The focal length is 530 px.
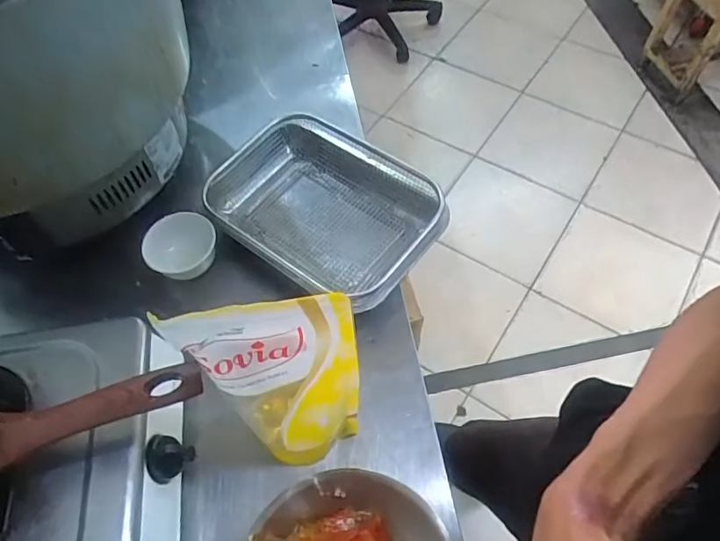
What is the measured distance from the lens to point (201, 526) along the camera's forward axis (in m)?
0.559

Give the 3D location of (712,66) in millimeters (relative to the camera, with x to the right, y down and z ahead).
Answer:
(1178, -682, 1757)

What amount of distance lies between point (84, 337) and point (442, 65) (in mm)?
1797

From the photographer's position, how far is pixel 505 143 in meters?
1.725

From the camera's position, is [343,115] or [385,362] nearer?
[385,362]

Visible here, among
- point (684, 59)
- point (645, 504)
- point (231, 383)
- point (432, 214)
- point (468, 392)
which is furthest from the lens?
point (684, 59)

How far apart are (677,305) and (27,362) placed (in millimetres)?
1555

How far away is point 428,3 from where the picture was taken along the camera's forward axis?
7.013ft

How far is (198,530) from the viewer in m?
0.556

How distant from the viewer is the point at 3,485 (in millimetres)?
448

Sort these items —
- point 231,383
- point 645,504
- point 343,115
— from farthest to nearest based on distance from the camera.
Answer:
point 343,115, point 231,383, point 645,504

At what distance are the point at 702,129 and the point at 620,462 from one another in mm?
1876

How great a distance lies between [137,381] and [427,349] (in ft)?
3.401

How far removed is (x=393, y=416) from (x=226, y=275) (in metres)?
0.314

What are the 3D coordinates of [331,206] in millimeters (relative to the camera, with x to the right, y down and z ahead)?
(-40, -89, 739)

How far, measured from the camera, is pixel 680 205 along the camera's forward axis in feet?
5.341

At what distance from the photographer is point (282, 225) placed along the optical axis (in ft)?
2.400

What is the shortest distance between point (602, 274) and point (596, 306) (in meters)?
0.107

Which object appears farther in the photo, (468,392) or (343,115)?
(468,392)

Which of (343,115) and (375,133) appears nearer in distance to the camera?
(343,115)

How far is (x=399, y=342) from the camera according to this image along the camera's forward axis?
629mm

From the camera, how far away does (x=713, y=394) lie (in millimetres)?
325

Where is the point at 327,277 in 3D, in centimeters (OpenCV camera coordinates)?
(-4.1, 1.0, 67.6)
